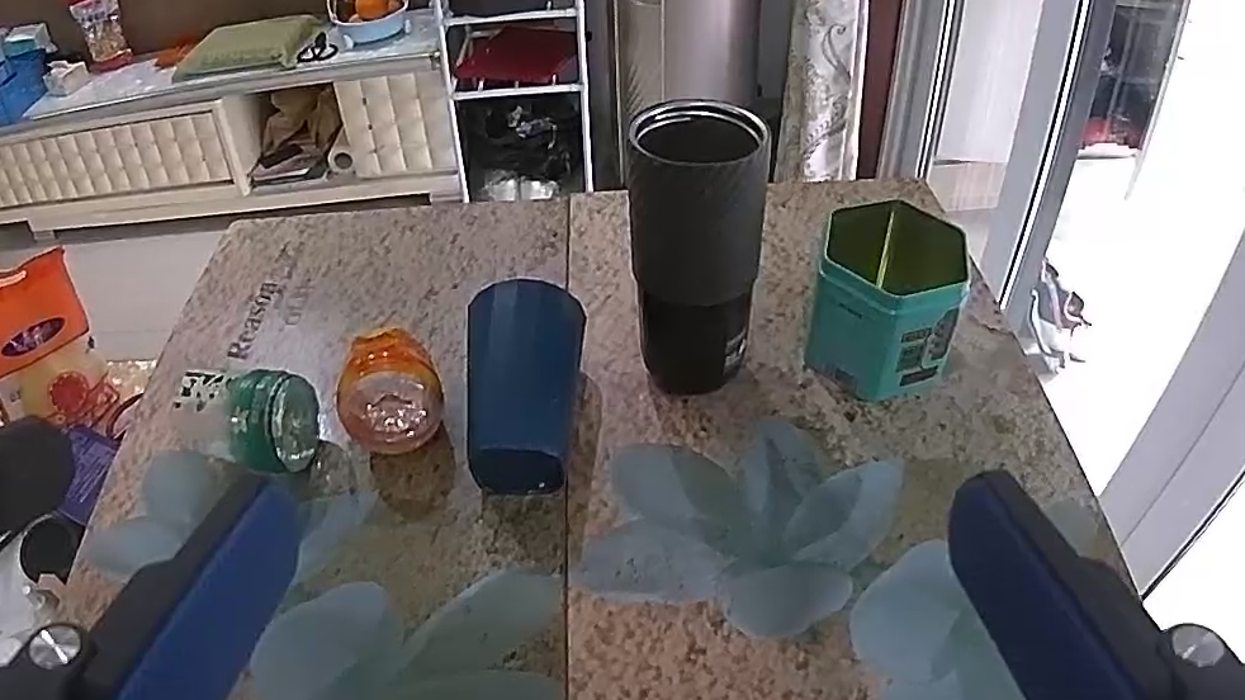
Camera-to-blue cup near (525, 327) range?
1) 14.8 cm
2) 25.7 cm
3) 44.6 cm
4) 8.5 cm
Answer:
3
Looking at this photo, what's the depth of the black tumbler?
1) 44.3 cm
2) 7.6 cm
3) 24.7 cm
4) 13.7 cm
Answer:
1
What's the minimum gripper opening that fits around the blue cup near (525, 327)?
1) 3.1 cm
2) 6.1 cm
Answer:
2
Set the gripper width for the black tumbler: how wide is it?
1) 6.9 cm
2) 12.8 cm
Answer:
1
Which of the blue cup near (525, 327) and the black tumbler is the physically bigger object?
1) the black tumbler
2) the blue cup
Answer:
1
Give me the depth of the teal tin.
1) 28.7 cm
2) 43.6 cm
3) 66.3 cm
Answer:
2
